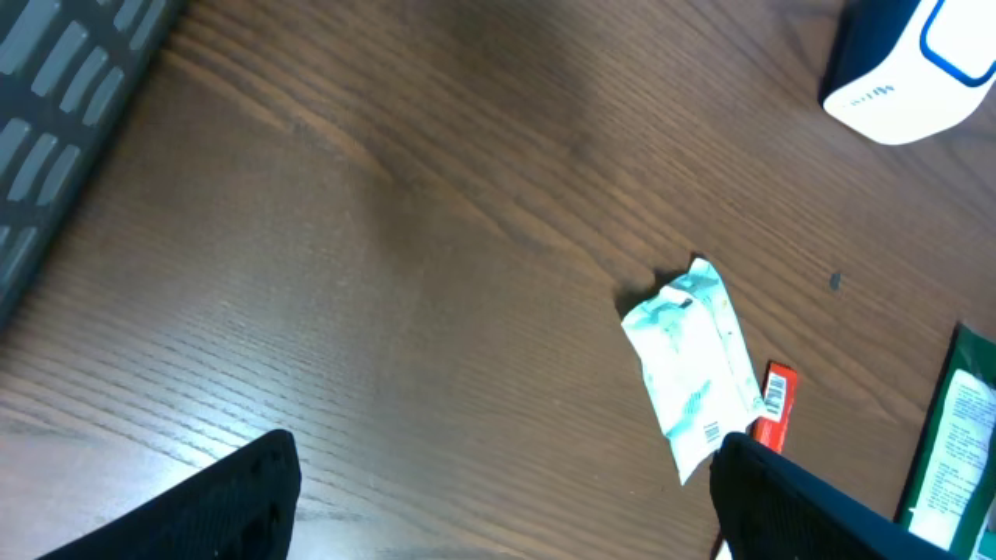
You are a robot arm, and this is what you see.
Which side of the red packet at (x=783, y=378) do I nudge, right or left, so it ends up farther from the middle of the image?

left

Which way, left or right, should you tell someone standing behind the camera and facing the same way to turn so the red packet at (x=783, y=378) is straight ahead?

right

